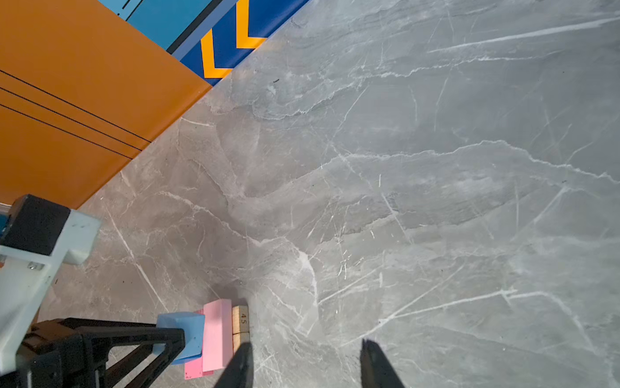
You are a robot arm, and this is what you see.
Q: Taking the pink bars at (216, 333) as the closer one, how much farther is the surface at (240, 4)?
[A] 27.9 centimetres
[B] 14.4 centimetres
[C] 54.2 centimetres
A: [B] 14.4 centimetres
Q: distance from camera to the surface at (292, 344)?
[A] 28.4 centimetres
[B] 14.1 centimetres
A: [A] 28.4 centimetres
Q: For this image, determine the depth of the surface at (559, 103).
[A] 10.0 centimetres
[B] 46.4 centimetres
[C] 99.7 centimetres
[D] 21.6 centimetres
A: [D] 21.6 centimetres
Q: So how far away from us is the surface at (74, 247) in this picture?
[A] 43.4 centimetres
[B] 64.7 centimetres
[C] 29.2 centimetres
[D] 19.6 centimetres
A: [D] 19.6 centimetres
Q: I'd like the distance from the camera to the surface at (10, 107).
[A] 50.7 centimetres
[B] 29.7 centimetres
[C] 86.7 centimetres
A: [A] 50.7 centimetres
